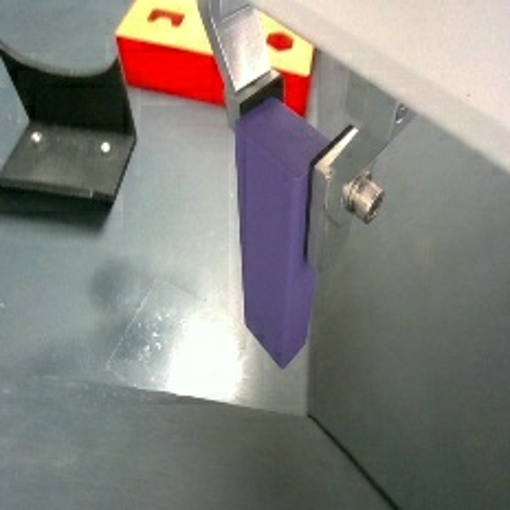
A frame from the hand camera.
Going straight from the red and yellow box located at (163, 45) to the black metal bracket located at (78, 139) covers 126 mm.
